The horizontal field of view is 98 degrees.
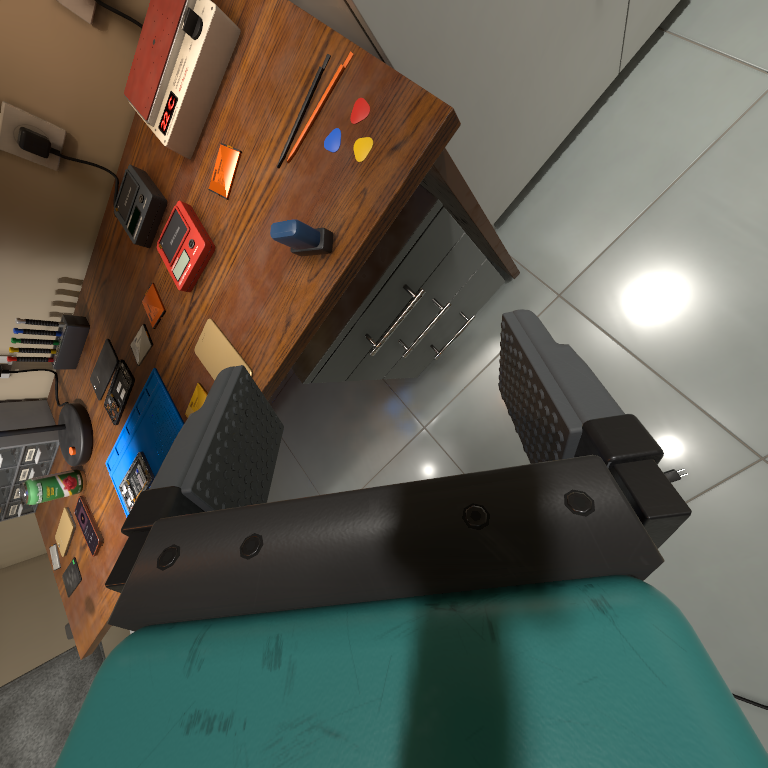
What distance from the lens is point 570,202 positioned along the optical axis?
0.940 m

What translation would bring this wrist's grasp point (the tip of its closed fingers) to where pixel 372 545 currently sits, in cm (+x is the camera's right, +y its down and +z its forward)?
(0.0, 3.2, -7.2)

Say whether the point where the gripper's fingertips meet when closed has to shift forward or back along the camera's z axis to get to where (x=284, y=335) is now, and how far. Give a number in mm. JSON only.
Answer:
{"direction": "forward", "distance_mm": 359}

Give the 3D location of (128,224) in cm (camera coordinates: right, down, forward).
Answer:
(-50.9, -31.8, 65.6)

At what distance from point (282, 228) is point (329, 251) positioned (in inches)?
2.50

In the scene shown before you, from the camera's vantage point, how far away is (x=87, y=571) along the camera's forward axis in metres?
0.917

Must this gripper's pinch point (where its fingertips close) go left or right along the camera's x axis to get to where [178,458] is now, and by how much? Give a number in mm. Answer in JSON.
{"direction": "left", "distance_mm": 56}

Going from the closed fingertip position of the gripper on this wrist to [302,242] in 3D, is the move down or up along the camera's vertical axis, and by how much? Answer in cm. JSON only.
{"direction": "up", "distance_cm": 17.4}

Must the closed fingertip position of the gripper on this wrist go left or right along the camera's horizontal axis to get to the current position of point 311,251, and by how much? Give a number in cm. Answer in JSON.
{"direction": "left", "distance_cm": 9.4}

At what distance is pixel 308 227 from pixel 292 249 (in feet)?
0.181

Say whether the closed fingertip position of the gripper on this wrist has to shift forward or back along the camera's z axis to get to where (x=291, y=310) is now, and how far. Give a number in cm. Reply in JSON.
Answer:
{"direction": "forward", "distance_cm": 35.0}

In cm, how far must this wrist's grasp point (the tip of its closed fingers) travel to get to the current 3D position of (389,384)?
113.4

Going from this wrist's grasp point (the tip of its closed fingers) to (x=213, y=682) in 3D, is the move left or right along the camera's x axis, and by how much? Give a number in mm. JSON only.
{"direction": "left", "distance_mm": 23}

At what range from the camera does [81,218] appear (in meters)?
0.767

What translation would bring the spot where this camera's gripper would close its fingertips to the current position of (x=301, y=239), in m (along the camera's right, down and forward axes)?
(-0.098, -0.174, 0.271)

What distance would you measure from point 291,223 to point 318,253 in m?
0.058

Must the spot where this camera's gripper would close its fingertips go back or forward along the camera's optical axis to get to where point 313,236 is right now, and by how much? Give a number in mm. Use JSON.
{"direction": "forward", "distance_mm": 281}

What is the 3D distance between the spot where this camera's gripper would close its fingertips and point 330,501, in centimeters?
7.0

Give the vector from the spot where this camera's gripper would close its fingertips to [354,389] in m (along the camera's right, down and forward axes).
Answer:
(-0.119, 0.025, 1.220)

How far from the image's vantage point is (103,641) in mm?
1545
